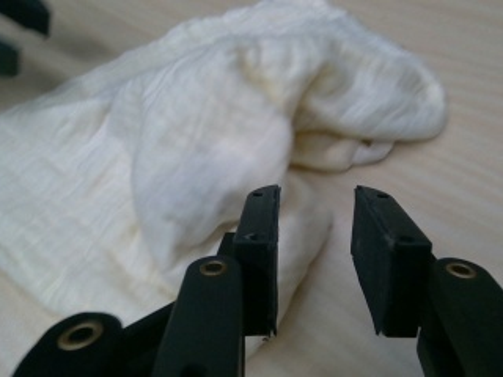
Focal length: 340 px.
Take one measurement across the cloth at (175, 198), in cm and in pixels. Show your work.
True span: about 24.1 cm
Edges: (13, 278), (430, 74)
Span in pixels = sqrt((430 - 13)^2 + (278 - 74)^2) = 464 px
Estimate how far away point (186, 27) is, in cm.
24.6
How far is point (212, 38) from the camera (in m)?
0.24
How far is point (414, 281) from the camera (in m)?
0.07
